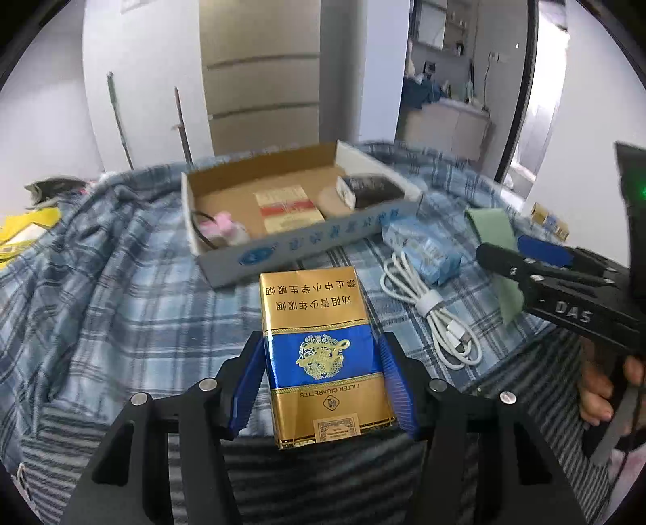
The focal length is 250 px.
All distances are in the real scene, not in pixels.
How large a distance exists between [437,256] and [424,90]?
138.9 centimetres

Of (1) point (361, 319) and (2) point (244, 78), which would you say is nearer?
(1) point (361, 319)

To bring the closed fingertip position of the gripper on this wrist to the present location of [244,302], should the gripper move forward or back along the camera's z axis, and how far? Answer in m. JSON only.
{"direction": "forward", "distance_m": 0.054}

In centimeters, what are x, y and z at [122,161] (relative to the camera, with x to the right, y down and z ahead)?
(-136.9, -76.1, 115.1)

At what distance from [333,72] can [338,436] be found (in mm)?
1736

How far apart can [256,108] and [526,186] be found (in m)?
2.30

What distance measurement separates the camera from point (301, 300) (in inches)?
4.92

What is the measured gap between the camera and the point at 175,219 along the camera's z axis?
0.28 metres

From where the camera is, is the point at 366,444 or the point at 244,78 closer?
the point at 366,444

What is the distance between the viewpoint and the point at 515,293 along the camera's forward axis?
0.16 metres

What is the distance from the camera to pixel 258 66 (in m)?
0.76

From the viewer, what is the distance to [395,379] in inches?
3.50

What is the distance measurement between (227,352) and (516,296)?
0.23m

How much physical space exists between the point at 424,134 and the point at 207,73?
124.8cm

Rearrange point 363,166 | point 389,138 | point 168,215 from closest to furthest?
point 168,215, point 363,166, point 389,138

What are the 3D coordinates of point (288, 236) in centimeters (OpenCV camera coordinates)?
(-2.8, -2.9, 19.8)

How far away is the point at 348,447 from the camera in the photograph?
108mm

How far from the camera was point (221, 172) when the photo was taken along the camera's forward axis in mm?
296

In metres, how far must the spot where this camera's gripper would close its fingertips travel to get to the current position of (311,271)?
0.04

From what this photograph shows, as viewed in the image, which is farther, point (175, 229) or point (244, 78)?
point (244, 78)

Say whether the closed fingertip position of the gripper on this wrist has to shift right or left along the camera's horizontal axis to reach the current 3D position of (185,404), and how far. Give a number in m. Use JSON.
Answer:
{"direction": "left", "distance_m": 0.043}

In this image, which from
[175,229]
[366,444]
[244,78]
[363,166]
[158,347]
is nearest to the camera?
[366,444]

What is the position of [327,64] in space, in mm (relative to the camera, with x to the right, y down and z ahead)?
(31, -1303, 1152)

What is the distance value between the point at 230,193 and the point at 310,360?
0.27m

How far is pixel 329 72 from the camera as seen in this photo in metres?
1.19

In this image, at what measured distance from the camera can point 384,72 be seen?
0.95 metres

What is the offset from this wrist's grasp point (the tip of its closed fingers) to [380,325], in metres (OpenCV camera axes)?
(0.044, 0.006, 0.053)
